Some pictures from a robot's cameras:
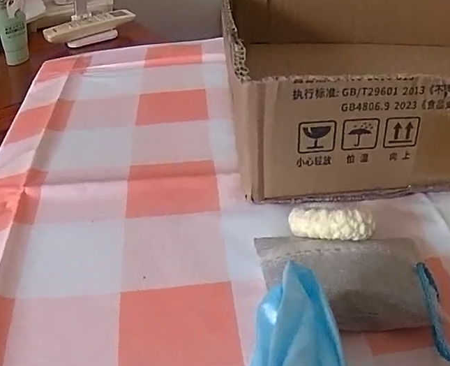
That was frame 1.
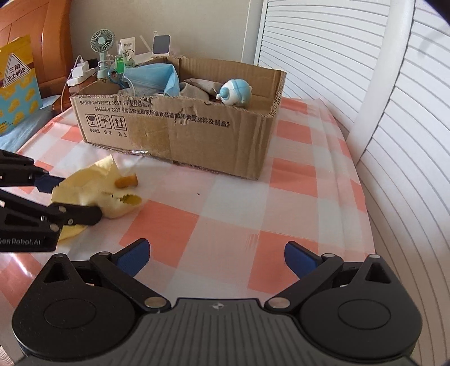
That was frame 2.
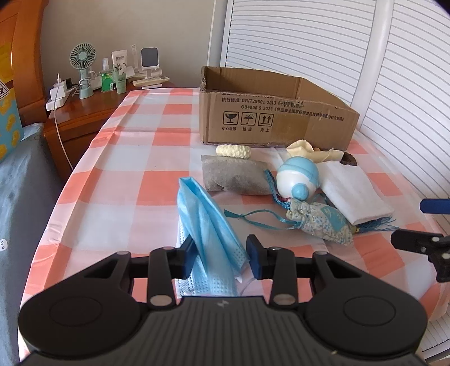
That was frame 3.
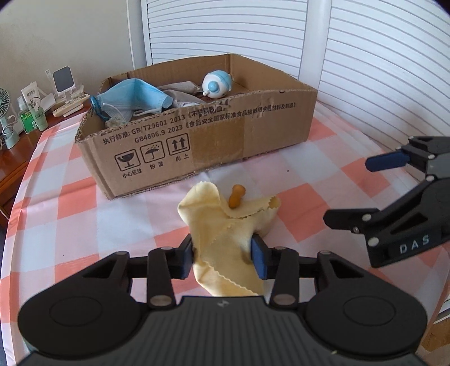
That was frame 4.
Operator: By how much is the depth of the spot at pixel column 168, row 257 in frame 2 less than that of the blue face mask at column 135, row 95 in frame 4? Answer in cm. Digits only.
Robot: 11.9
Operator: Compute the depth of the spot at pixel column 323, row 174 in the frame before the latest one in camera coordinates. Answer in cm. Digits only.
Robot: 23.2
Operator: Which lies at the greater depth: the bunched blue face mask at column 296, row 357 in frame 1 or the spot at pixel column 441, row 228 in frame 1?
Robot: spot at pixel column 441, row 228 in frame 1
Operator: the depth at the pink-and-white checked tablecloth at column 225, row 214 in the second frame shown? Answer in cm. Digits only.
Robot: 19.5
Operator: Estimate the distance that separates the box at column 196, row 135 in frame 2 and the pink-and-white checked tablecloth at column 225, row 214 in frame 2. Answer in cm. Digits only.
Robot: 8.0
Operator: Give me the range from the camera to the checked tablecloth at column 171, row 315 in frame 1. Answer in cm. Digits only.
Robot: 23.9
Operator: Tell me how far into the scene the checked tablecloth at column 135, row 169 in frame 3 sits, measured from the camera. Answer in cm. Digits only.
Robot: 24.3
